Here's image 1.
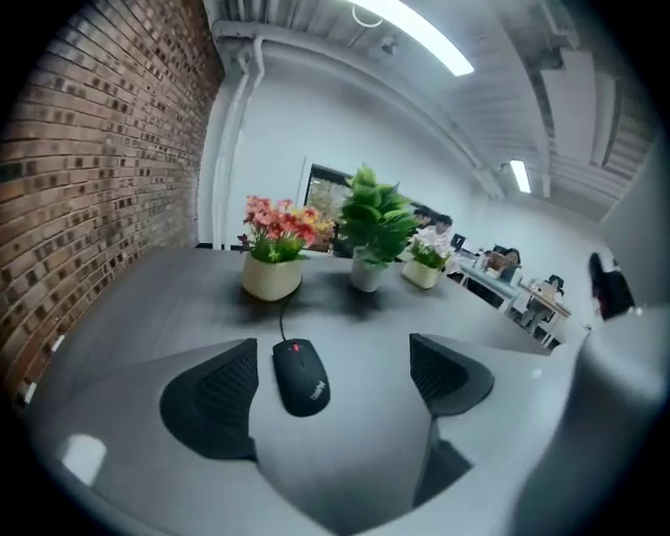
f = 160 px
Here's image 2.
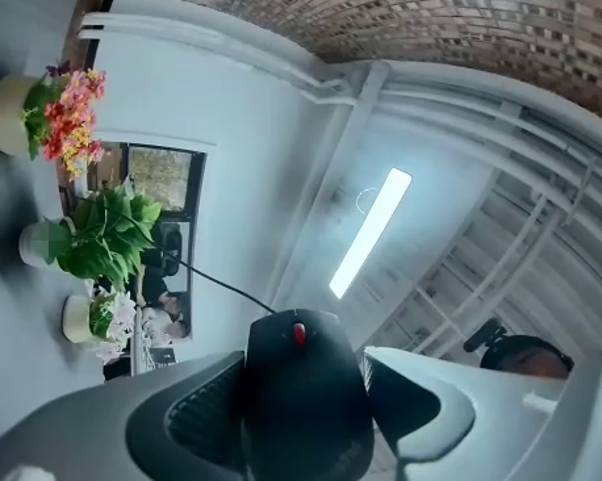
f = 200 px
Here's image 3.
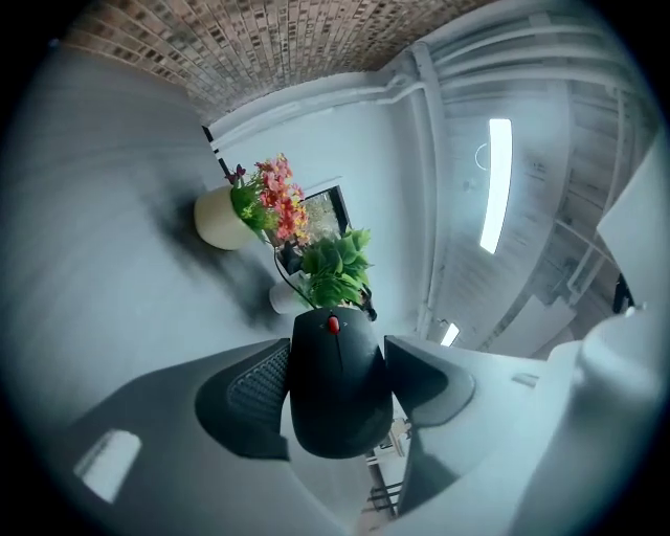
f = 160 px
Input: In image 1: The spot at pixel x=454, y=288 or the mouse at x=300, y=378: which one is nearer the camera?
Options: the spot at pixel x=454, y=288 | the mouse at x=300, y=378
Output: the mouse at x=300, y=378
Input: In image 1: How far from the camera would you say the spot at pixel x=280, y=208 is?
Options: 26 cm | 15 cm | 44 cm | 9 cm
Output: 26 cm
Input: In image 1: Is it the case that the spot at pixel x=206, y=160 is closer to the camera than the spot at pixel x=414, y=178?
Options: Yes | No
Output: Yes
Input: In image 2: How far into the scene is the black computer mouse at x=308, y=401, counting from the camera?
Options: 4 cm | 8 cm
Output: 8 cm
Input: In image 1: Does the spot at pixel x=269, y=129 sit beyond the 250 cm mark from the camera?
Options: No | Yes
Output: No
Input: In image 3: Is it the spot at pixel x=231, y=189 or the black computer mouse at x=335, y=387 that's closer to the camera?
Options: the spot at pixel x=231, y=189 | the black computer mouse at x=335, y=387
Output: the black computer mouse at x=335, y=387
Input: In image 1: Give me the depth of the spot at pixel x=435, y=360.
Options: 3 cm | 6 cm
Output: 6 cm
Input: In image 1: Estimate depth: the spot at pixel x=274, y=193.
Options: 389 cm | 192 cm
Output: 192 cm
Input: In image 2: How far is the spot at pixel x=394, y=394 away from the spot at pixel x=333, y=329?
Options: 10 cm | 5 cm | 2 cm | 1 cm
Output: 5 cm
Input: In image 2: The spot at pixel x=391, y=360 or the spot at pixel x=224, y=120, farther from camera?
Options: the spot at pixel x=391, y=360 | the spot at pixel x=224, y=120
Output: the spot at pixel x=224, y=120
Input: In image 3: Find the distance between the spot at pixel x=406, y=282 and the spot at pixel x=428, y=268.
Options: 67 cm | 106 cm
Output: 67 cm
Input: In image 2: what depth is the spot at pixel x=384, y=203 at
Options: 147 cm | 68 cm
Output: 147 cm
